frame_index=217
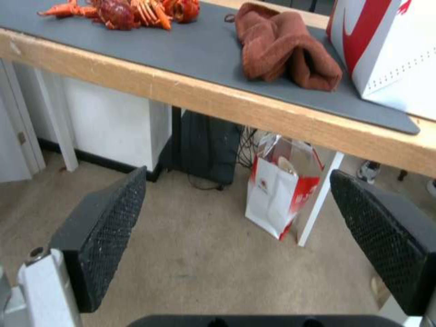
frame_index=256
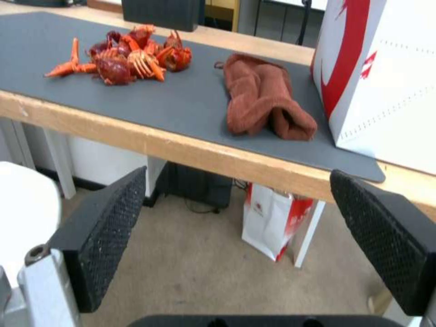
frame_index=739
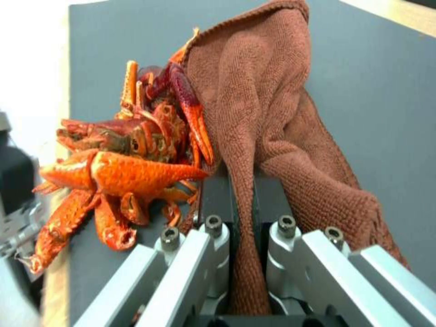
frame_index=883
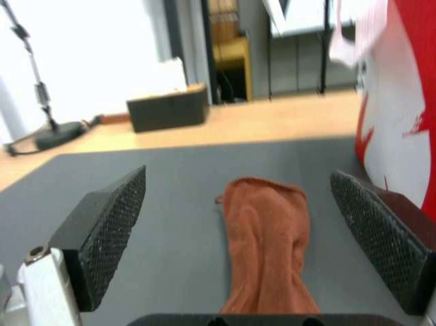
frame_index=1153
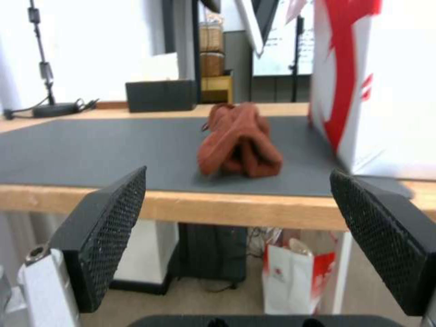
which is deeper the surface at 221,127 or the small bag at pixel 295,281 The small bag at pixel 295,281.
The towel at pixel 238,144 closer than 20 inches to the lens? Yep.
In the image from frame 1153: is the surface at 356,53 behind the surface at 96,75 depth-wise Nope.
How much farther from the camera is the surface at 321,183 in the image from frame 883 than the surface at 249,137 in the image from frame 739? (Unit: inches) 8.7 inches.
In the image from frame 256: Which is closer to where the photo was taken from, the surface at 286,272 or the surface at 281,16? The surface at 286,272.
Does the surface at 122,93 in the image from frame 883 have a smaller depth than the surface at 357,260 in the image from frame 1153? Yep.
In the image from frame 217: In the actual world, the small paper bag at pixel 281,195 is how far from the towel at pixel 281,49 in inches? Roughly 30.7 inches.
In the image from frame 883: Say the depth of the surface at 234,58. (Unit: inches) Roughly 81.3 inches.
